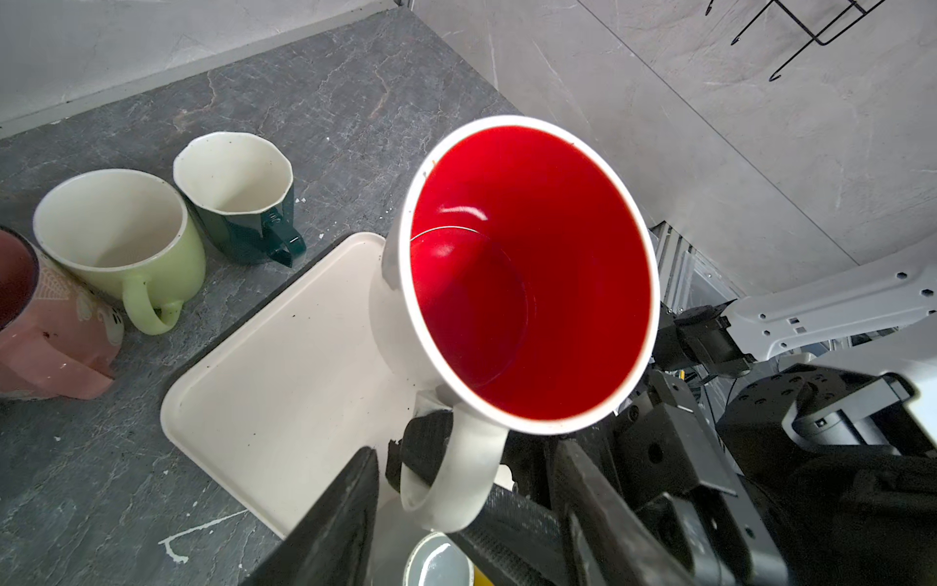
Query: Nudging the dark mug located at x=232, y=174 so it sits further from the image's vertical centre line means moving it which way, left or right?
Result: left
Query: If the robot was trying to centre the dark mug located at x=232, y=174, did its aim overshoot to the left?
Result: no
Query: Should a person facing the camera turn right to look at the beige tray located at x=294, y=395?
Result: yes
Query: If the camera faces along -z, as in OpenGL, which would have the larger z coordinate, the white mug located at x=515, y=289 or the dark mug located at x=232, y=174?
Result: the white mug
